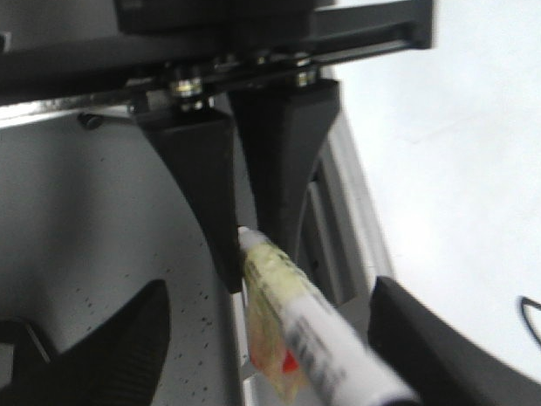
Question: the point at [106, 188] further from lens than the point at [391, 141]
Return a boolean.
Answer: True

Question: the point at [290, 240] further from lens than the point at [100, 289]
Return a boolean.
Answer: False

Question: Camera distance of the point at [188, 372]?
Answer: 104.8 centimeters

